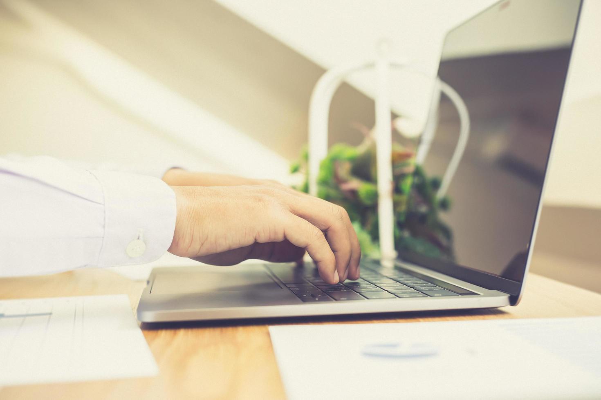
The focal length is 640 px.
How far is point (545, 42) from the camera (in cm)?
57.1
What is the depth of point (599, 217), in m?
0.899
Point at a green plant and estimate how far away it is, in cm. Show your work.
Pixel: (362, 198)
Opposite edges: (305, 149), (452, 240)
Apparent size = √((452 − 305)² + (240 − 149)²) = 173 px
Physical size ≈ 22.7 cm
Depth = focal length × physical size ÷ apparent size = 640 × 22.7 ÷ 173 = 84.0 cm
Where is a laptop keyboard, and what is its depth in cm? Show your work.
Pixel: (359, 287)
Opposite edges: (271, 269), (456, 294)
Apparent size = √((456 − 271)² + (294 − 269)²) = 187 px
Physical size ≈ 15.5 cm
Depth = focal length × physical size ÷ apparent size = 640 × 15.5 ÷ 187 = 53.0 cm
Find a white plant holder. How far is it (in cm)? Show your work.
Pixel: (382, 134)
Opposite edges: (362, 62), (392, 264)
Apparent size = √((392 − 362)² + (264 − 62)²) = 204 px
Physical size ≈ 25.4 cm
Depth = focal length × physical size ÷ apparent size = 640 × 25.4 ÷ 204 = 79.7 cm
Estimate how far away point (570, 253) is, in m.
0.970
